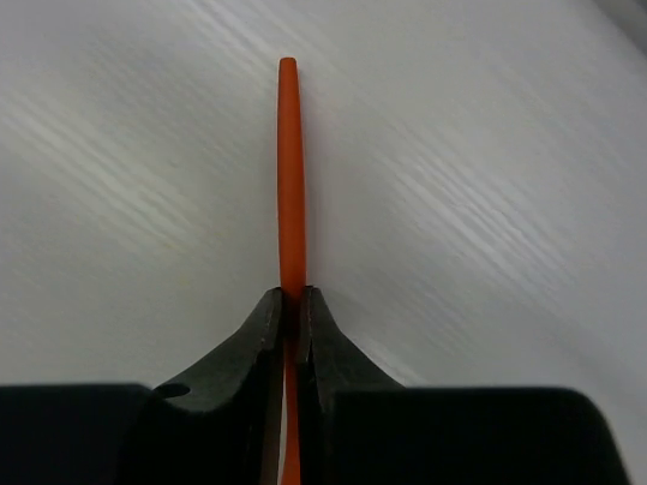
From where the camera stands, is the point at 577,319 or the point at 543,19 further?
the point at 577,319

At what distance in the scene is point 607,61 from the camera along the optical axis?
14.3 cm

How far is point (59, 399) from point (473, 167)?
139mm

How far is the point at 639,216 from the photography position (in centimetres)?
15.4

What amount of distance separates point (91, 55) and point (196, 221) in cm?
6.0

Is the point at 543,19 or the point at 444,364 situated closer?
the point at 543,19

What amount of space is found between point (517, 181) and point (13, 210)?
16.6cm

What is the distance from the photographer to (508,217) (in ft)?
0.51

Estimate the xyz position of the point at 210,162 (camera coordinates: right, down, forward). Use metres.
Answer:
(-0.036, -0.026, 0.151)

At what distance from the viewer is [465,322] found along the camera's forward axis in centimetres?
16.3

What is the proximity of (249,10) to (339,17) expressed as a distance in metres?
0.03

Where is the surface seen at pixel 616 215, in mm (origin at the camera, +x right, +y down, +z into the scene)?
(94, -9, 154)

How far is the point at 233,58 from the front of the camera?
14.4cm

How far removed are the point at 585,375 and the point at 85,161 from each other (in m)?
0.18

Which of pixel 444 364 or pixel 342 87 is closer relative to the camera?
pixel 342 87

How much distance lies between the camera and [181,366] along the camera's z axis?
0.552 ft

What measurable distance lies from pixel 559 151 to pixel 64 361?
0.18 m

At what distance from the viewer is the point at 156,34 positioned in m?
0.14

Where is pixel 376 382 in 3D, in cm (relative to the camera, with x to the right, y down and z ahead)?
(0.9, 2.3, 8.0)

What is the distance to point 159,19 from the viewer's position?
141mm

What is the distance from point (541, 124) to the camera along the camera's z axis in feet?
0.48
